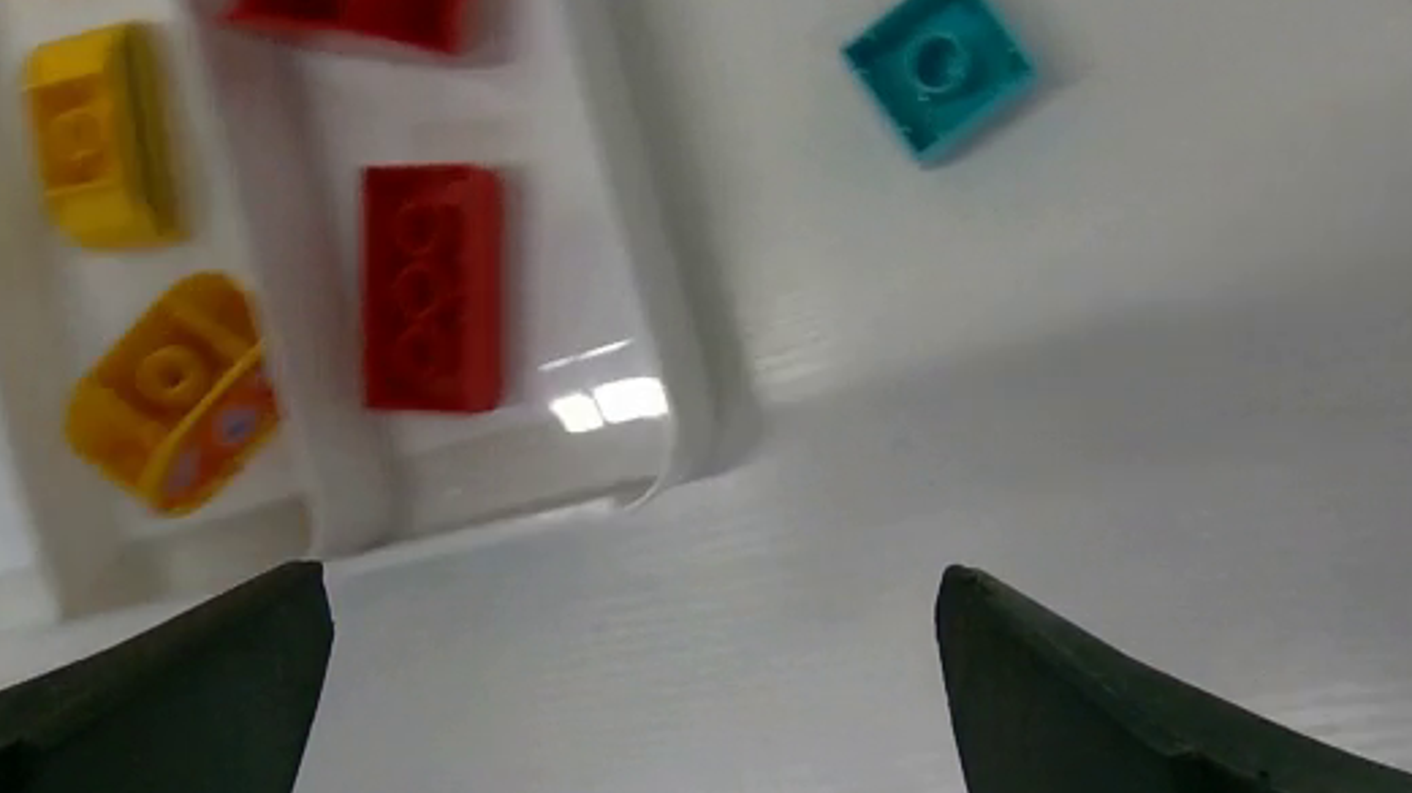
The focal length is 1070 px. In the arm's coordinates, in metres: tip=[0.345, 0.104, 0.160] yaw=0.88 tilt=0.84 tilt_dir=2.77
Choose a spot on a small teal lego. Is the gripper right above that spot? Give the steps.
Small teal lego: at (943, 58)
Where the gripper would land: (827, 487)
Error right in the picture ≈ 0.030 m
Error up in the picture ≈ 0.102 m
Picture right, in the arm's axes = (cos(yaw), sin(yaw)) = (cos(0.88), sin(0.88)) = (0.637, 0.771)
Picture up, in the arm's axes = (-sin(yaw), cos(yaw)) = (-0.771, 0.637)
Move = error right × picture right + error up × picture up = 0.030 × (0.637, 0.771) + 0.102 × (-0.771, 0.637) = (-0.060, 0.088) m
Target = tip + move = (0.345, 0.104) + (-0.060, 0.088) = (0.285, 0.192) m
Distance to move = √((-0.060)² + 0.088²) = 0.107 m
Lined up (within 0.02 m)? 0.107 ≥ 0.02, so no
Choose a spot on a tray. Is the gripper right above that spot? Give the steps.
Tray: at (620, 167)
Where the gripper would land: (827, 487)
Error right in the picture ≈ -0.055 m
Error up in the picture ≈ 0.084 m
Picture right, in the arm's axes = (cos(yaw), sin(yaw)) = (cos(0.88), sin(0.88)) = (0.637, 0.771)
Picture up, in the arm's axes = (-sin(yaw), cos(yaw)) = (-0.771, 0.637)
Move = error right × picture right + error up × picture up = -0.055 × (0.637, 0.771) + 0.084 × (-0.771, 0.637) = (-0.100, 0.011) m
Target = tip + move = (0.345, 0.104) + (-0.100, 0.011) = (0.245, 0.115) m
Distance to move = √((-0.100)² + 0.011²) = 0.101 m
Lined up (within 0.02 m)? 0.101 ≥ 0.02, so no
